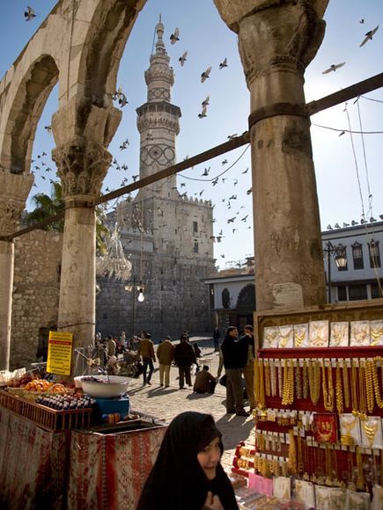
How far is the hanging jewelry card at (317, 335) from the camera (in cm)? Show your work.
Edges: (318, 320), (318, 347)
Physical span ≈ 16.1 cm
Span in the image = 347 - 320 = 27 px
Focal length ≈ 400 px
Distance = focal length × physical span / span in the image = 400 × 16.1 / 27 = 238.5 cm
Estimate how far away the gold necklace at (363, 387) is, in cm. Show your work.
Edges: (362, 360), (363, 414)
Physical span ≈ 29.1 cm
Span in the image = √((363 - 362)² + (414 - 360)²) = 54 px
Distance = focal length × physical span / span in the image = 400 × 29.1 / 54 = 215.6 cm
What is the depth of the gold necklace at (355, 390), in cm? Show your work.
Edges: (355, 358), (355, 414)
Physical span ≈ 30.5 cm
Span in the image = 414 - 358 = 56 px
Distance = focal length × physical span / span in the image = 400 × 30.5 / 56 = 217.9 cm
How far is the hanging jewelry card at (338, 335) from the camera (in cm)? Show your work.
Edges: (339, 321), (339, 346)
Physical span ≈ 14.4 cm
Span in the image = 346 - 321 = 25 px
Distance = focal length × physical span / span in the image = 400 × 14.4 / 25 = 230.4 cm
